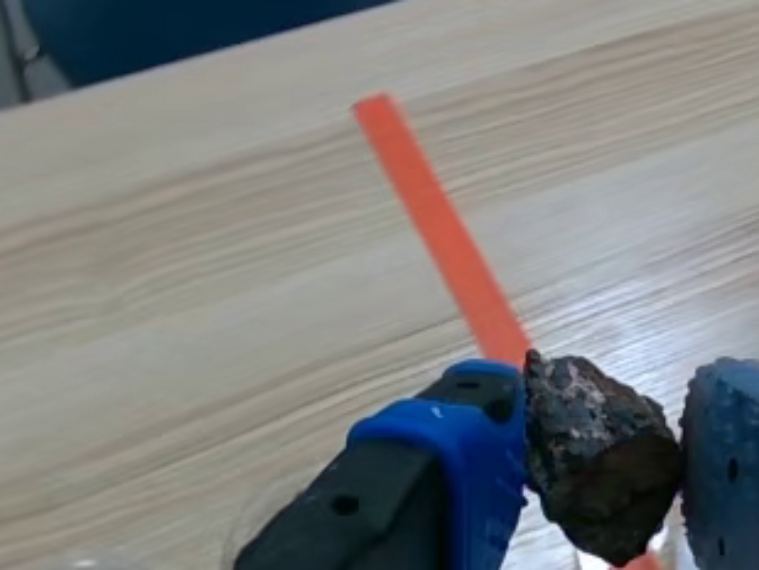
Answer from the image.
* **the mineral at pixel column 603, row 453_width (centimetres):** 2.2
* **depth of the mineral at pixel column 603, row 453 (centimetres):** 13.7
